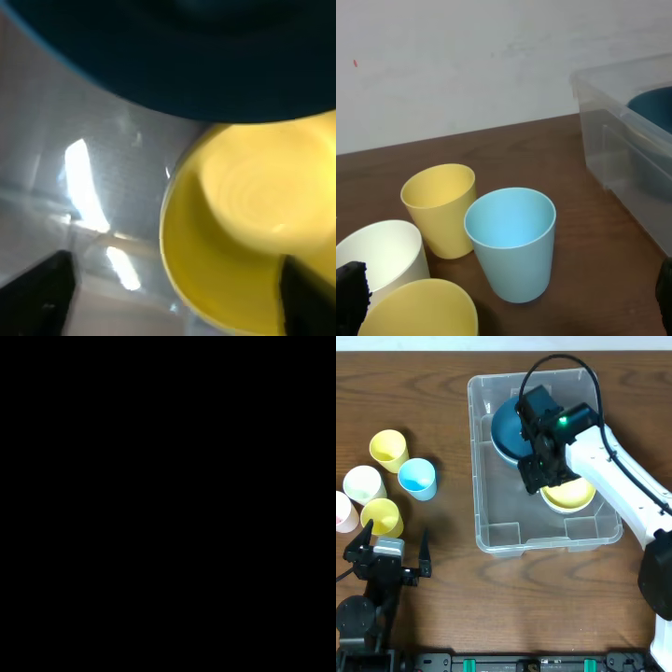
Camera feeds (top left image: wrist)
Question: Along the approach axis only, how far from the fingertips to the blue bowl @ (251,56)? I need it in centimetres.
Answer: 7.6 centimetres

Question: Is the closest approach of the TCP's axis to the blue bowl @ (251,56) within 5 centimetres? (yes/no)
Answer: no

